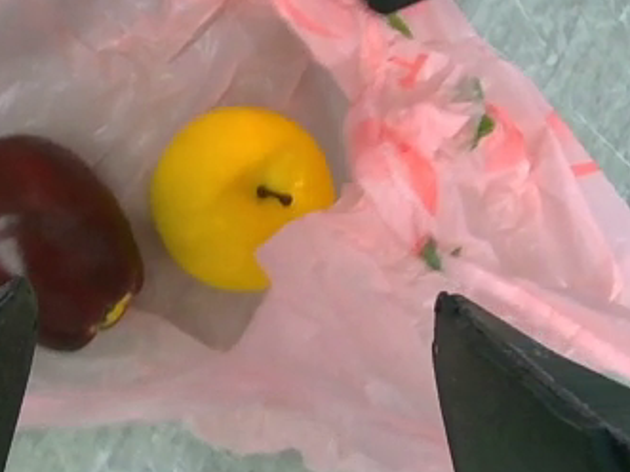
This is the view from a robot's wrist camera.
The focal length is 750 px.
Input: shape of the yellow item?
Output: roundish
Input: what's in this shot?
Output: A yellow fruit with a short dark stem and a dark red fruit lie on a thin pinkish plastic bag, with dark gripper fingers at the lower corners.
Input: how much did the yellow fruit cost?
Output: can't tell from a photo
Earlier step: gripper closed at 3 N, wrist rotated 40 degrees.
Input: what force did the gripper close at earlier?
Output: 3 N
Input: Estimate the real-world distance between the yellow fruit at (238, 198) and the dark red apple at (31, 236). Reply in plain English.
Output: The vector from the yellow fruit at (238, 198) to the dark red apple at (31, 236) has a length of 3.3 inches.
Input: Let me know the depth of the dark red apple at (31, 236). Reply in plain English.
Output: The z-distance from the camera to the dark red apple at (31, 236) is 10.3 inches.
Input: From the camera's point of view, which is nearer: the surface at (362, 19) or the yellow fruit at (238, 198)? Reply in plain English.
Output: Out of the surface at (362, 19) and the yellow fruit at (238, 198), closest to the camera is the surface at (362, 19).
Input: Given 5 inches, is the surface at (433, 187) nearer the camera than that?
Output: No.
